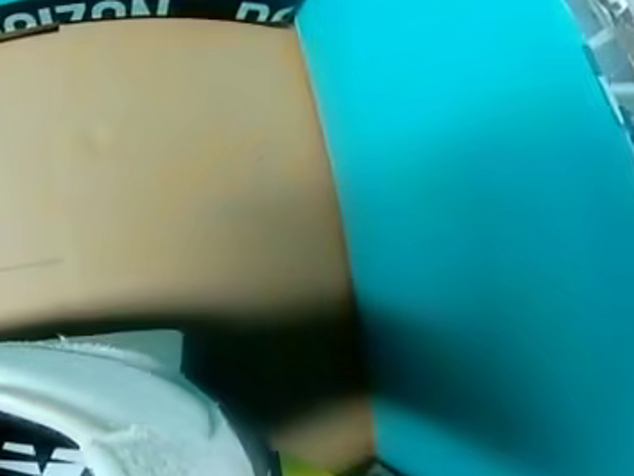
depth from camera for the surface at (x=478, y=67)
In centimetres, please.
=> 11.4 centimetres.
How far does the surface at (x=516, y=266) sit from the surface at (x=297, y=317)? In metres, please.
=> 0.110 metres.
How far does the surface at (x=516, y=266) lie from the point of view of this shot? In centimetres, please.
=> 11.3 centimetres.
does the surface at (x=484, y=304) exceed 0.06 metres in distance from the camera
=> Yes.
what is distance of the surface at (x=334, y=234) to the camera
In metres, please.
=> 0.204 metres.
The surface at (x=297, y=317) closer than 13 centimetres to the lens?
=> No.
